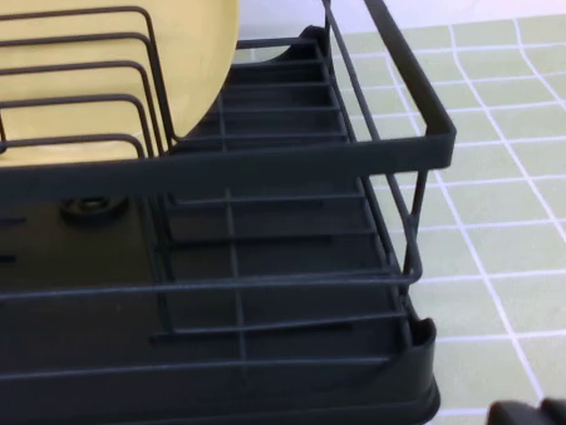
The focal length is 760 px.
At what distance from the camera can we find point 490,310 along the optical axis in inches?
15.64

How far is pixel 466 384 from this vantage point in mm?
357

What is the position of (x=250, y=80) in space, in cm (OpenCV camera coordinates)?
(-2.4, -9.7, 56.7)

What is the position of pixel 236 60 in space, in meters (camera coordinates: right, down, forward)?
(-0.036, -0.117, 0.595)

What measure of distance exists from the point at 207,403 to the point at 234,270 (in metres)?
0.096

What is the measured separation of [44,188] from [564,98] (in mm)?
443

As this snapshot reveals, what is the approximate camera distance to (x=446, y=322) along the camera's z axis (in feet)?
1.278

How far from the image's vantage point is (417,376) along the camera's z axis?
32.2cm

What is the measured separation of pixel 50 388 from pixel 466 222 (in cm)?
25.9

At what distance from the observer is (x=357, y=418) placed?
330 millimetres

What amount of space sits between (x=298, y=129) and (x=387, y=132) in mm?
71

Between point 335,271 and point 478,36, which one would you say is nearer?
point 335,271

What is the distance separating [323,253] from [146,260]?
0.319 ft

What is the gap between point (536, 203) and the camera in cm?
47.6

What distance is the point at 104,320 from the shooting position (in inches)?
14.65

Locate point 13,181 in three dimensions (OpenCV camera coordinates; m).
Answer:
(-0.089, -0.010, 0.247)

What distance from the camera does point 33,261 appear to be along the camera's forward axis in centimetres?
41.0

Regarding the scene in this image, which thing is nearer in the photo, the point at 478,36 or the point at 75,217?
the point at 75,217

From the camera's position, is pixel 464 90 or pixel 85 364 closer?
pixel 85 364

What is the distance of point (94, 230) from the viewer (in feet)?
1.424

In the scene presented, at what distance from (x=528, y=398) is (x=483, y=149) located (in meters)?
0.217
